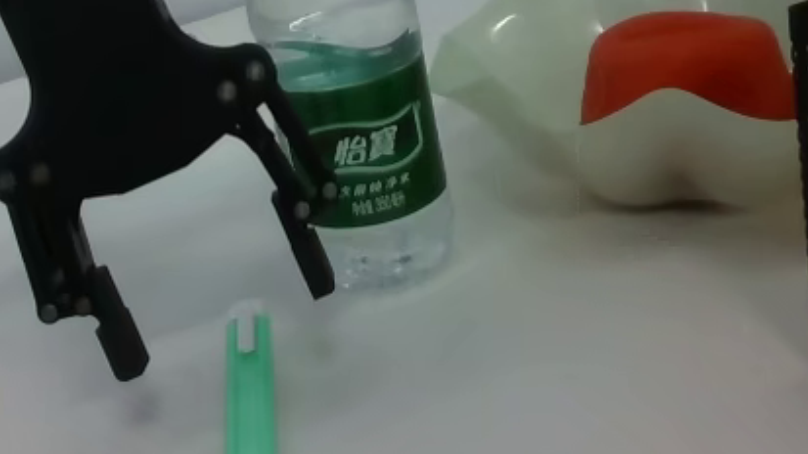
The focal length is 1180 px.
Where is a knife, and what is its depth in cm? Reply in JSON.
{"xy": [247, 449], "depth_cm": 34.8}
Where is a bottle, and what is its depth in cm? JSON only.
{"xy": [347, 85], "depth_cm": 40.7}
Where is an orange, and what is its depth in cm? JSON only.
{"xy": [687, 67], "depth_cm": 42.2}
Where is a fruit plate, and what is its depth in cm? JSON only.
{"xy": [538, 59], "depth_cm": 55.8}
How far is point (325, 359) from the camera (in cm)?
40.0
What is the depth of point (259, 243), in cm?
49.5
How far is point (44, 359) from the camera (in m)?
0.44
